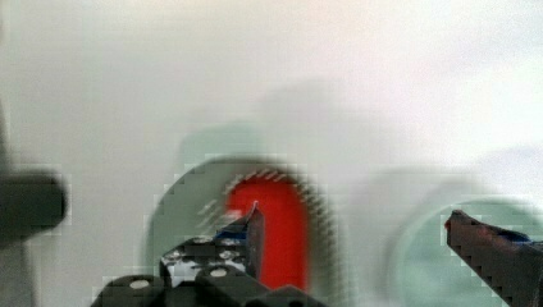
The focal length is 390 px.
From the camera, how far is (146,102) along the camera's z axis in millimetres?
318

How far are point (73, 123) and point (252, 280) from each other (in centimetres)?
26.3

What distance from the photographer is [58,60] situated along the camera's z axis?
306 millimetres

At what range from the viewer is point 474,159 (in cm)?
29.8

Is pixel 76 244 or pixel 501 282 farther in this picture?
pixel 76 244

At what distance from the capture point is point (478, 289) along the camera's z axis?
282mm

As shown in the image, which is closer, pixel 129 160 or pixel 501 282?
pixel 501 282

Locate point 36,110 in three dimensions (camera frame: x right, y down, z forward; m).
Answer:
(-0.182, -0.029, 0.300)

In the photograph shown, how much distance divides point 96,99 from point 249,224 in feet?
0.757

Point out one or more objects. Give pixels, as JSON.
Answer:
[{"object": "green cup", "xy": [448, 255]}, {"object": "ketchup", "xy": [278, 230]}]

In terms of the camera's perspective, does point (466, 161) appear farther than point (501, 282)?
Yes

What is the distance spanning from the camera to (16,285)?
0.300 metres

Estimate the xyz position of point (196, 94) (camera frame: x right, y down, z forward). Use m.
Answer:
(-0.066, -0.045, 0.321)

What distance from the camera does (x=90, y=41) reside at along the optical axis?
1.022 feet

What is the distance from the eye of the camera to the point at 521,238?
131 mm

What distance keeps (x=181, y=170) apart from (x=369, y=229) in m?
0.156

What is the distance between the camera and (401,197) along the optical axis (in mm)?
299

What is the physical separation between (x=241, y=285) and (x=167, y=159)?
0.791ft
